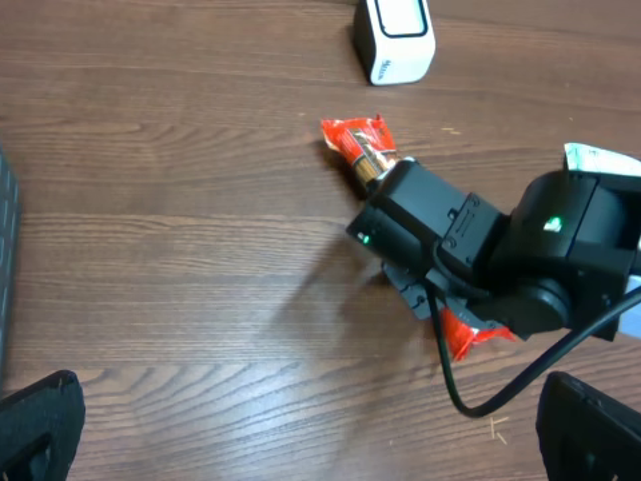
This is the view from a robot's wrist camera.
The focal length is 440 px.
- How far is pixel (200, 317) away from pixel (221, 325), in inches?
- about 0.9 inches
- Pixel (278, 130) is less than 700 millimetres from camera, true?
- yes
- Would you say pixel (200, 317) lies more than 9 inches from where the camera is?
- yes
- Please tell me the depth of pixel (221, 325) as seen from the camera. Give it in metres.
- about 0.433 metres
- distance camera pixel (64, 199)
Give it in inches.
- about 17.7 inches
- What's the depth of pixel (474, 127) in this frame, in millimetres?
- about 623 millimetres
